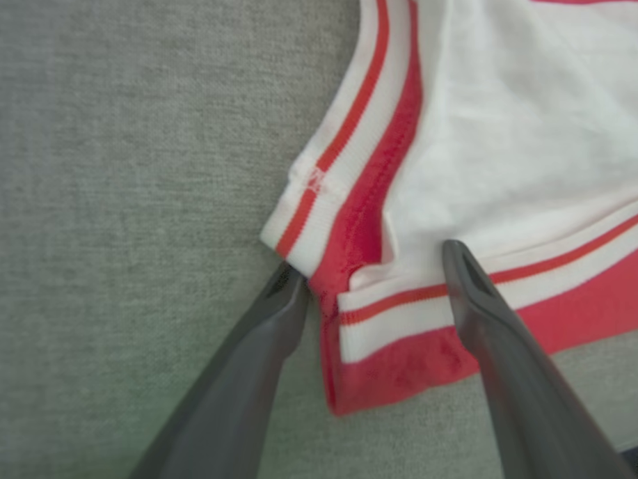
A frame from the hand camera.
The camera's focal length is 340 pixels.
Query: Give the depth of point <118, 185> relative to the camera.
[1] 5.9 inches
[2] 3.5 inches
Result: [2] 3.5 inches
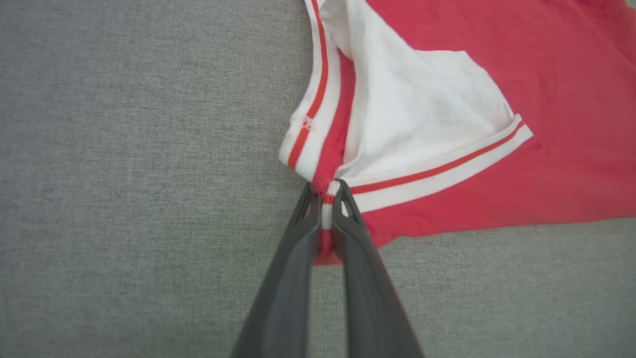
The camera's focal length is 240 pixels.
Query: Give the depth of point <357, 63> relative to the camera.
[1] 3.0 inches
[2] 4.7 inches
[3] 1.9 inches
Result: [2] 4.7 inches
